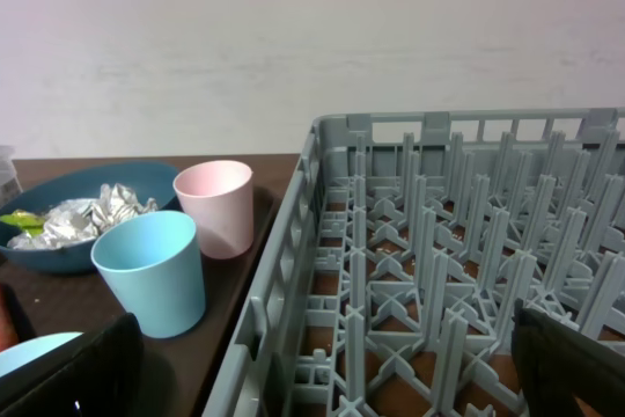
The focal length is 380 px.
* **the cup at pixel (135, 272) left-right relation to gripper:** Left
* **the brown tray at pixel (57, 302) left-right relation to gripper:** Left
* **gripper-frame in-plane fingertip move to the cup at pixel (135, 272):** 125 mm left; 75 mm down
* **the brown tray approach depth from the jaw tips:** 205 mm
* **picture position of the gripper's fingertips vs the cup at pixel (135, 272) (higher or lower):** Lower
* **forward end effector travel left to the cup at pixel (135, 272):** 139 mm
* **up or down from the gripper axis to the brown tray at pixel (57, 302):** Down
